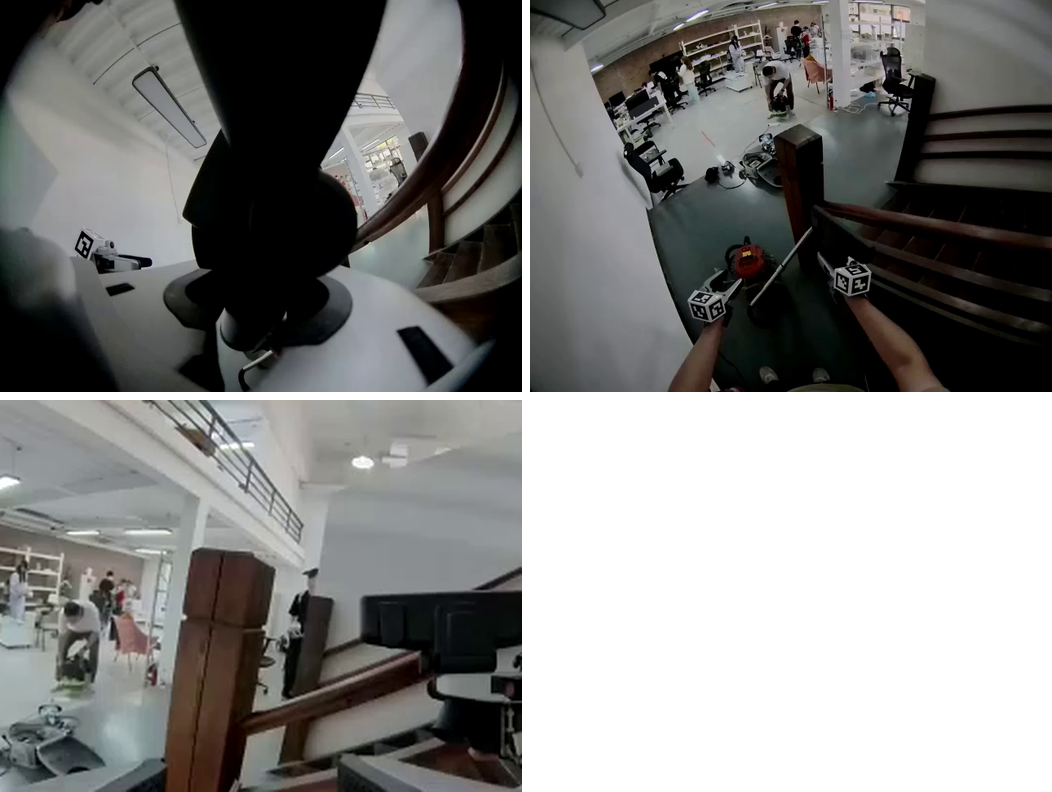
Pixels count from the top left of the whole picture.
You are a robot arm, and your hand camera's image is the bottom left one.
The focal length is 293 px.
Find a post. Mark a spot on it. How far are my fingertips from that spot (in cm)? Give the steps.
Where the fingertips would meet: pixel (271, 750), depth: about 11.0 cm
Post: pixel (216, 682), depth: about 61.4 cm
Forward = object depth - fingertip depth = 61.4 - 11.0 = 50.4 cm
Right of the fingertips: about -8.2 cm
Down from the fingertips: about 8.9 cm
Straight-line distance = sqrt(forward^2 + right^2 + down^2) = sqrt(50.4^2 + (-8.2)^2 + 8.9^2) = 51.8 cm
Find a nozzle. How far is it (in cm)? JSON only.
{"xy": [455, 628], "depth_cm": 31.6}
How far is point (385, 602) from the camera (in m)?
0.373
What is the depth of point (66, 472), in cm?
322.4
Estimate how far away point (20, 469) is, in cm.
301.8
